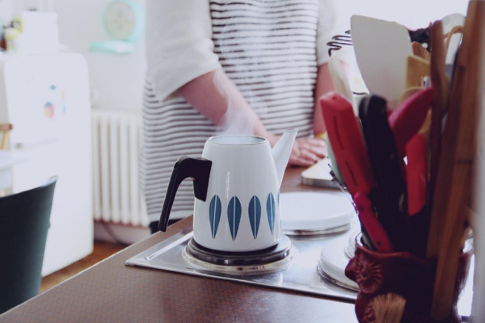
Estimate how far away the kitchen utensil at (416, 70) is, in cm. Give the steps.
Opposite edges: (414, 55), (414, 87)
Physical size ~ 2.8 cm
Apparent size = 87 - 55 = 32 px
Focal length ~ 550 px
Distance = focal length * physical size / apparent size = 550 * 2.8 / 32 = 48.1 cm
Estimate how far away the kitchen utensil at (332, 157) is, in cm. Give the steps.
Opposite edges: (326, 134), (343, 185)
Physical size ~ 4.9 cm
Apparent size = sqrt((343 - 326)**2 + (185 - 134)**2) = 54 px
Distance = focal length * physical size / apparent size = 550 * 4.9 / 54 = 49.9 cm
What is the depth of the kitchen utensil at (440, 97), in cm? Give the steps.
Opposite edges: (435, 21), (434, 188)
Physical size ~ 13.6 cm
Apparent size = sqrt((435 - 434)**2 + (188 - 21)**2) = 167 px
Distance = focal length * physical size / apparent size = 550 * 13.6 / 167 = 44.8 cm
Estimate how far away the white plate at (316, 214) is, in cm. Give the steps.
Opposite edges: (280, 211), (354, 209)
Physical size ~ 11.4 cm
Apparent size = sqrt((354 - 280)**2 + (211 - 209)**2) = 74 px
Distance = focal length * physical size / apparent size = 550 * 11.4 / 74 = 84.7 cm
